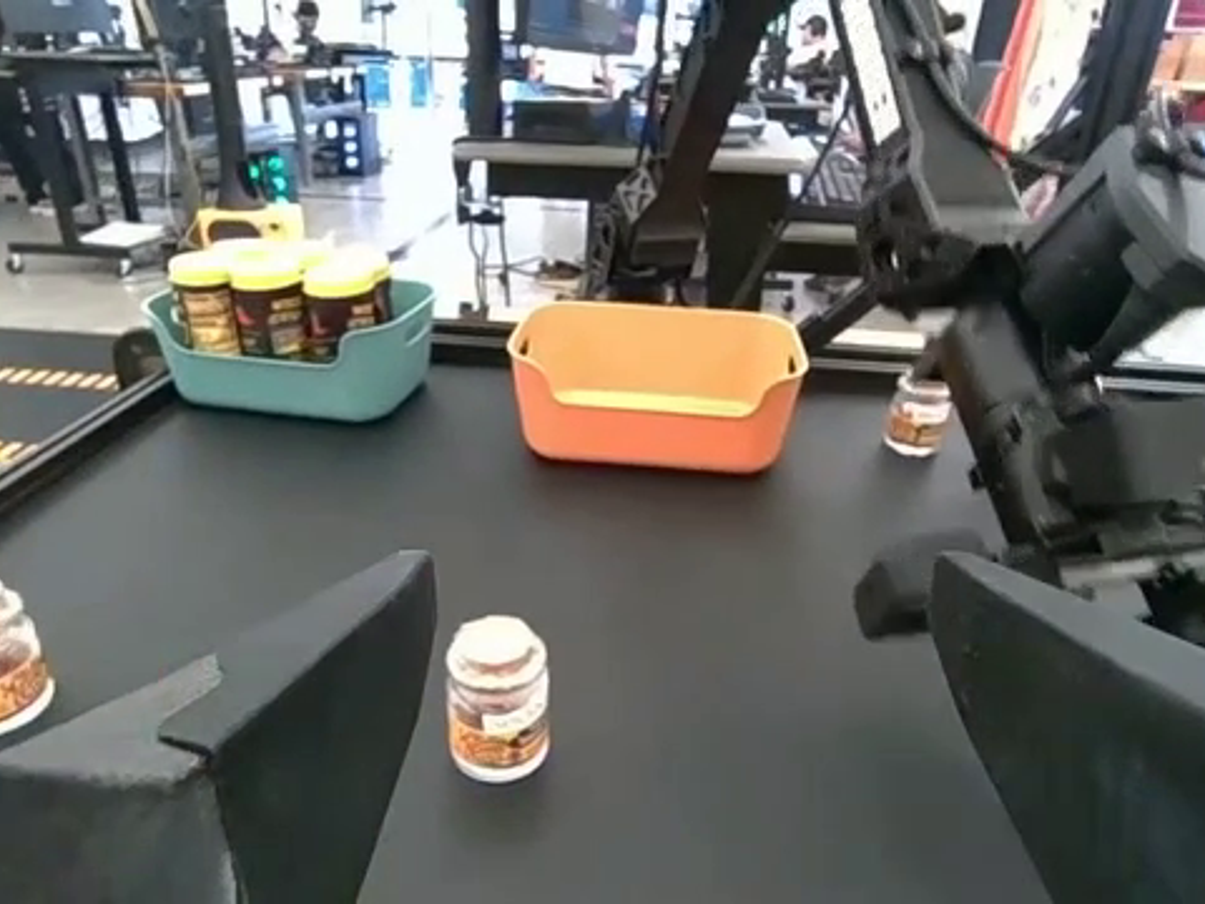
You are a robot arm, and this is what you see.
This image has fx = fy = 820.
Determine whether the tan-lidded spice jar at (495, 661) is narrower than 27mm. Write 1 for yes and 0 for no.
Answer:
0
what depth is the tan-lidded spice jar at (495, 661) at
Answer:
Close to 31.0cm.
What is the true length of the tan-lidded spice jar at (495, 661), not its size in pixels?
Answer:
6.6cm or so.
